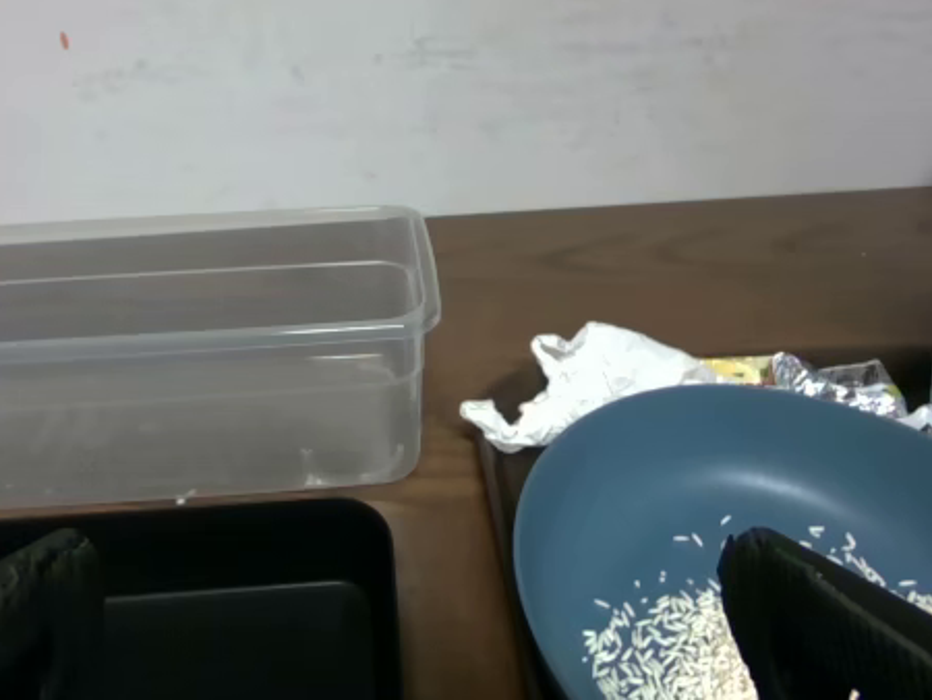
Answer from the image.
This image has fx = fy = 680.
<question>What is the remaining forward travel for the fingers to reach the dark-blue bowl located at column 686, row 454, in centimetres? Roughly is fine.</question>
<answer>For the fingertips to be even with the dark-blue bowl located at column 686, row 454, the arm must advance 18 cm.</answer>
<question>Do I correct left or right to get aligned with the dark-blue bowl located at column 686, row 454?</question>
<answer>In this image, the dark-blue bowl located at column 686, row 454 sits on the gripper's right.</answer>
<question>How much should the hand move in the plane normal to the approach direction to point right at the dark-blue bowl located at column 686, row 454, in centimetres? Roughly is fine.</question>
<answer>The alignment correction needed for the dark-blue bowl located at column 686, row 454 in the end effector's frame is 13 cm right and 12 cm down.</answer>
